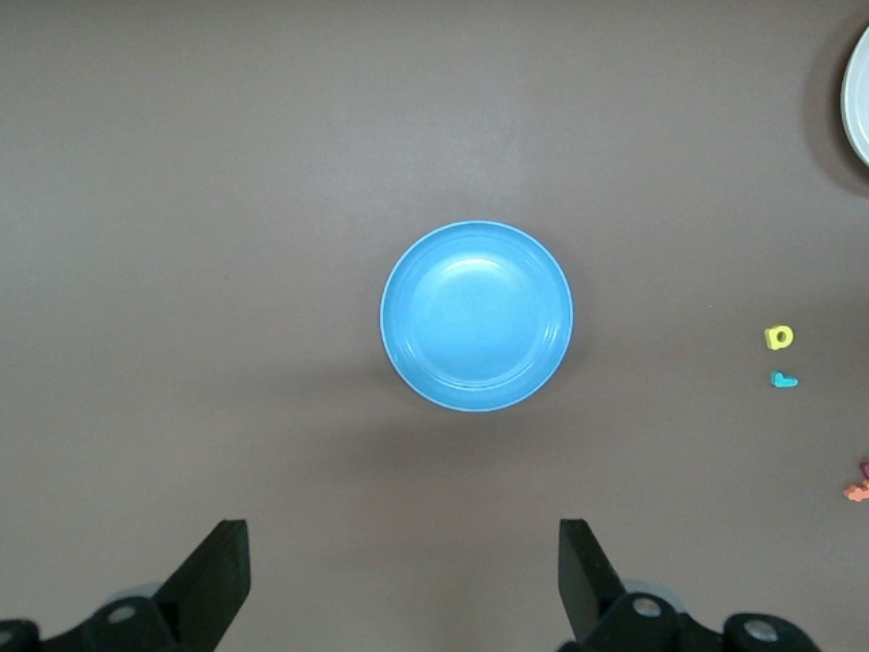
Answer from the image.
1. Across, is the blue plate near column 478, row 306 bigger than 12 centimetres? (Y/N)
Y
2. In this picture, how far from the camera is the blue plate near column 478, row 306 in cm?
Approx. 55.8 centimetres
